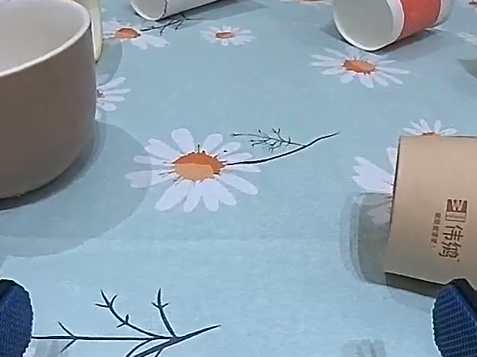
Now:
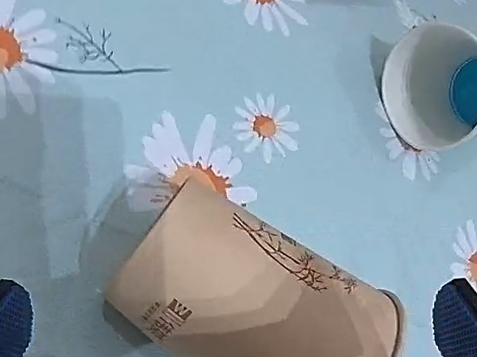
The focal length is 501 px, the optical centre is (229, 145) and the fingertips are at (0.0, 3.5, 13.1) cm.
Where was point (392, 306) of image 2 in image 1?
out of view
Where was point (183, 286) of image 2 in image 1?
[447, 188]
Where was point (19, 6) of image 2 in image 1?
[197, 137]
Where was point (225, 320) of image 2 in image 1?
out of view
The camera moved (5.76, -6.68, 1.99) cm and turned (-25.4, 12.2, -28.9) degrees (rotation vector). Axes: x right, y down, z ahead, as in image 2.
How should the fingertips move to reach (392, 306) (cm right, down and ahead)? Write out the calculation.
Same point in image 1: out of view, so can't triangulate
Estimated depth: about 15.7 cm
Right of the camera: about 5.5 cm
Down from the camera: about 5.5 cm
Offset = (right, down, depth) - fingertips = (5.5, 5.5, 15.7) - (0.0, 3.5, 13.1) = (5.5, 2.0, 2.6) cm
Would closing now pinch that exact spot? no
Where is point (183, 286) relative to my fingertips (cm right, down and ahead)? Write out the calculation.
Same point in image 1: (447, 188)
Lens distortion: significant, but it mostly cancels in the depth
Without the rotation = (447, 188) rotated by (25.4, -12.2, 28.9) degrees = (344, 45)
Disparity in y = 45 - 286 = -241 px
Pixels from centre = 45 - 145 = -100 px
Depth = (focal length * move down - pixels from centre * move ahead) / disparity = (501 * (-6.68) - (-100) * 1.99) / (-241) = (-3346.68 - (-199)) / (-241) = -3147.68 / (-241) = 13.1 cm
Right of the camera = (x - centre x) * depth / focal length = (183 - 229) * 13.1 / 501 = -1.2 cm
Down from the camera = (y - centre y) * depth / focal length = (286 - 145) * 13.1 / 501 = 3.7 cm
Offset = (right, down, depth) - fingertips = (-1.2, 3.7, 13.1) - (0.0, 3.5, 13.1) = (-1.2, 0.2, 0.0) cm
Would closing now pinch that exact spot? yes
